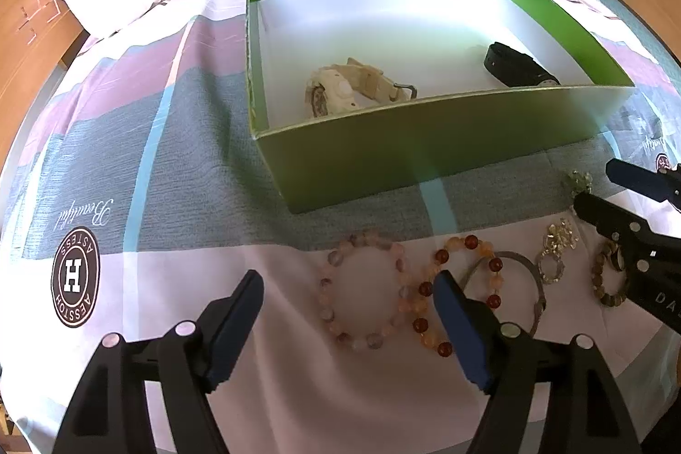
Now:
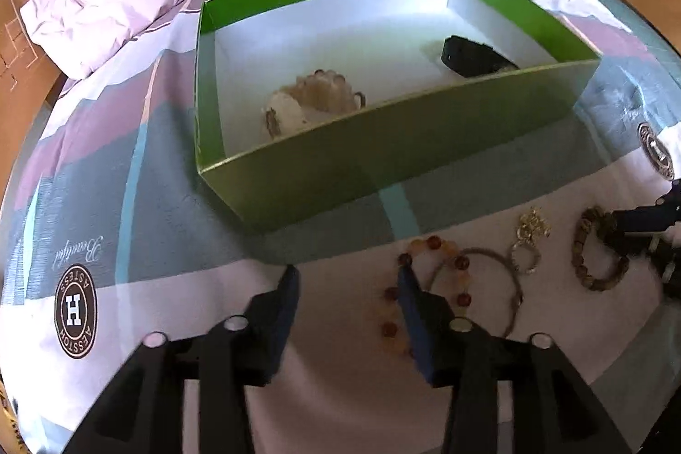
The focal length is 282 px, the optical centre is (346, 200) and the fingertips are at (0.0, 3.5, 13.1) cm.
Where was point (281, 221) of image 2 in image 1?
[318, 202]
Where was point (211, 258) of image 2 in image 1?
[236, 234]
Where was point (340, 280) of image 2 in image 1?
[375, 270]
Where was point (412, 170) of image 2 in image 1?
[452, 167]
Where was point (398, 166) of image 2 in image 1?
[439, 161]
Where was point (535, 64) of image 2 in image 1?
[574, 82]
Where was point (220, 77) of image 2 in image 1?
[263, 48]
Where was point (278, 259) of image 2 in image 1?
[309, 242]
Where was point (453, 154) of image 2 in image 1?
[495, 158]
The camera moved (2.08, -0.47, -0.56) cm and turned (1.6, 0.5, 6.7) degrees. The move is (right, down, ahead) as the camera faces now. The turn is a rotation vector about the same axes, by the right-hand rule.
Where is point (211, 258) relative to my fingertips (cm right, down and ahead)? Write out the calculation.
In image 1: (236, 234)
Lens distortion: too large to triangulate
Estimated depth ≈ 14.8 cm
Right of the camera ≈ -7.9 cm
Down from the camera ≈ 3.4 cm
Offset = (right, down, depth) - fingertips = (-7.9, 3.4, 14.8) - (0.0, 3.5, 13.1) = (-7.9, -0.1, 1.7) cm
Between the fingers? no
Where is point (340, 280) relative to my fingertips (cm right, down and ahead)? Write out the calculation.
In image 1: (375, 270)
Lens distortion: small
Without the rotation = (375, 270) rotated by (-1.6, -0.5, -6.7) degrees = (381, 275)
Disparity in x = 381 - 340 = 41 px
Pixels from centre = 381 - 346 = 35 px
Depth = (focal length * move right - pixels from centre * move ahead) / disparity = (282 * 2.08 - 35 * (-0.56)) / 41 = (586.56 - (-19.6)) / 41 = 606.16 / 41 = 14.8 cm
Right of the camera = (x - centre x) * depth / focal length = (340 - 346) * 14.8 / 282 = -0.3 cm
Down from the camera = (y - centre y) * depth / focal length = (280 - 200) * 14.8 / 282 = 4.2 cm
Offset = (right, down, depth) - fingertips = (-0.3, 4.2, 14.8) - (0.0, 3.5, 13.1) = (-0.3, 0.7, 1.7) cm
Between the fingers? maybe
